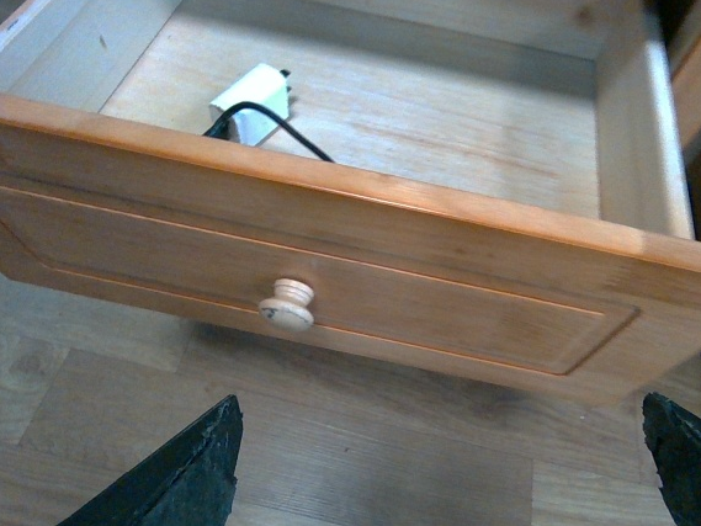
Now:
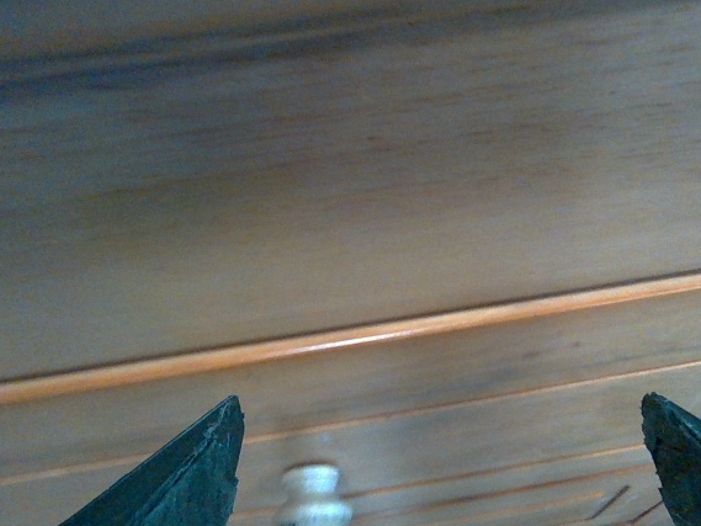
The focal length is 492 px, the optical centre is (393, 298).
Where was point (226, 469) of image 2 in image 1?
on the gripper
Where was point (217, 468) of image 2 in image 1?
on the gripper
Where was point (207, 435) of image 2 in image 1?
on the gripper
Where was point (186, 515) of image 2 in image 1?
on the gripper
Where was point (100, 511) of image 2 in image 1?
on the gripper
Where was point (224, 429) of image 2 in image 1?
on the gripper
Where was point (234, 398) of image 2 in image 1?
on the gripper
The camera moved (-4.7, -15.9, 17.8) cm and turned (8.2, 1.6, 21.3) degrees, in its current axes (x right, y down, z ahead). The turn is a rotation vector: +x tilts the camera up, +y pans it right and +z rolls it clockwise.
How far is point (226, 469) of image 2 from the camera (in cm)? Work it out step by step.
In image 1: it moves with the camera, so can't triangulate
Depth by eye ≈ 9.1 cm
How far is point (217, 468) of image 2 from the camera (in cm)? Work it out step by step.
In image 1: it moves with the camera, so can't triangulate
Depth by eye ≈ 8.7 cm
